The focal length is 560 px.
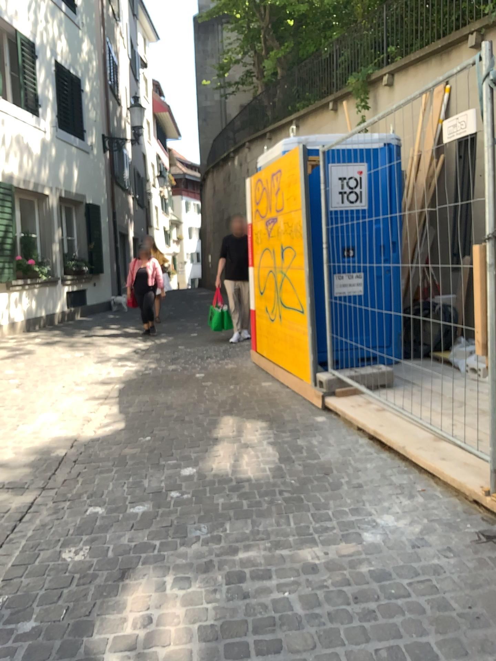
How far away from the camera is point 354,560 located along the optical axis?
2.34 metres

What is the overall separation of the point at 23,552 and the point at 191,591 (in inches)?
35.2

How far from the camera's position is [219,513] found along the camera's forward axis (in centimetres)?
283

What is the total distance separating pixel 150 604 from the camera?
6.96ft

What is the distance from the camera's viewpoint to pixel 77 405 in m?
4.99

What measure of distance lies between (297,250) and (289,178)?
0.62 metres

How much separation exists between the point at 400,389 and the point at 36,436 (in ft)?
9.22

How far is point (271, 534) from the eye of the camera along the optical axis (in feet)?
8.50

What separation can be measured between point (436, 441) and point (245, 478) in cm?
112

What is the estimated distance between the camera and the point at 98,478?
338 cm

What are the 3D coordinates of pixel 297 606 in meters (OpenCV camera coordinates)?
(0.18, 1.02, 2.05)

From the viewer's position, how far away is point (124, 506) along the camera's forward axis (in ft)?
9.77

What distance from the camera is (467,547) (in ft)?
7.86

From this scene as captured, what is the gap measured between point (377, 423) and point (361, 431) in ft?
0.64

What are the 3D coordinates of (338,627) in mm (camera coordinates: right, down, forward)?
(310, 1036, 1933)

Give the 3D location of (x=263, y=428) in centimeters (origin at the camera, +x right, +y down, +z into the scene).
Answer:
(11, 74, 414)

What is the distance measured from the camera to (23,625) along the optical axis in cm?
206
